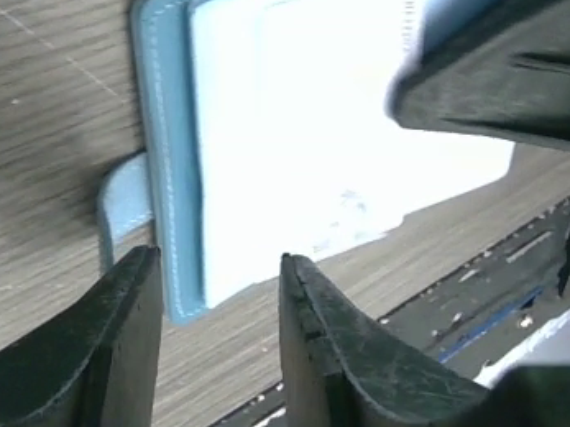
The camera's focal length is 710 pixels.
From where the picture was taken, the spot at (239, 373) is about 26.1 cm away.
The spot at (523, 227) and the spot at (239, 373) are 17.8 cm apart.
From the lens, the spot at (130, 260) is about 13.1 cm away.
Seen from the camera, of the spot at (523, 227) and the spot at (97, 81) the further one is the spot at (523, 227).
The actual distance between the spot at (243, 255) and the spot at (97, 81) is close to 7.4 cm.
The spot at (243, 255) sits 20.8 cm from the camera.
